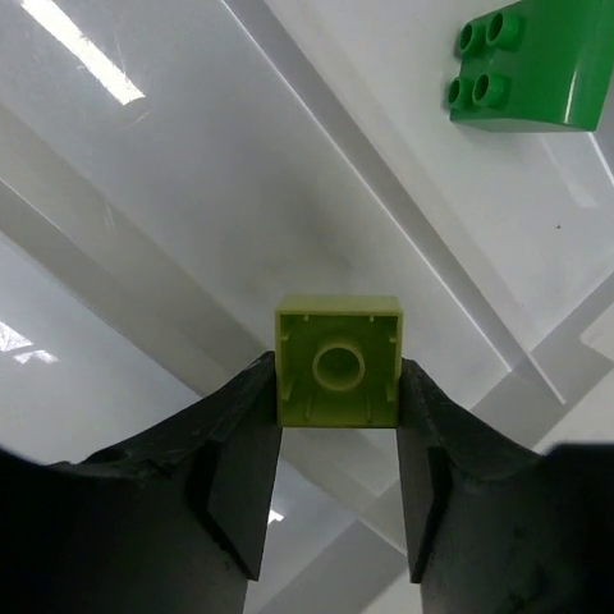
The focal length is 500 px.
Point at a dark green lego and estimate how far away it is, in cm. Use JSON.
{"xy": [537, 62], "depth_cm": 13.1}
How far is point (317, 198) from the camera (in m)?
0.162
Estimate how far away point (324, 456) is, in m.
0.194
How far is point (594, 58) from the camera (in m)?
0.126
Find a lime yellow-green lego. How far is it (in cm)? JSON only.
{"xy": [339, 335], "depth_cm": 13.3}
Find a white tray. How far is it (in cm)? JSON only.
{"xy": [206, 192], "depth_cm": 15.1}
